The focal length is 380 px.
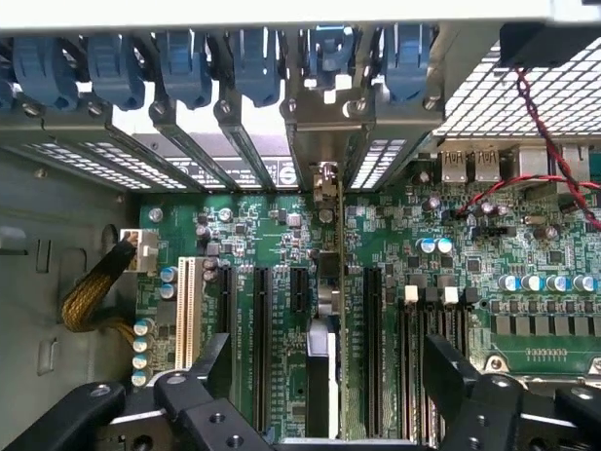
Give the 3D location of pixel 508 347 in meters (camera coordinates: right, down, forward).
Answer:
(0.114, 0.067, 0.209)

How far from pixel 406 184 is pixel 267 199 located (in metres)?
0.08

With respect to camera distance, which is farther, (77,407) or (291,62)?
(291,62)

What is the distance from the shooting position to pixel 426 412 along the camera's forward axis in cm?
20.6

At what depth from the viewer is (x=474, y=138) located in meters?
0.19

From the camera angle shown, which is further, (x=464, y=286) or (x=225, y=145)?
(x=464, y=286)

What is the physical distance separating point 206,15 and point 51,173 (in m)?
0.12

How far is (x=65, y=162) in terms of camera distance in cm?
15.3

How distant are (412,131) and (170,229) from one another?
0.511ft

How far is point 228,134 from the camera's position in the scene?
12.7cm

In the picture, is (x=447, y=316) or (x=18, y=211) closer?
(x=18, y=211)

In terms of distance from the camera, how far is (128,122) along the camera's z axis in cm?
12.2

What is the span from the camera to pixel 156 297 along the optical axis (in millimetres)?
219

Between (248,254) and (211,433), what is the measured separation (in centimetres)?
15.1

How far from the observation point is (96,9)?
7.6cm

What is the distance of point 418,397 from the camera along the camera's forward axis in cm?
20.7

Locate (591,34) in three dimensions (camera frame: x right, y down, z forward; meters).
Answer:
(0.060, -0.039, 0.079)

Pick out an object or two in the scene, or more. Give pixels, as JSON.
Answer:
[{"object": "gpu", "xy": [321, 371]}]
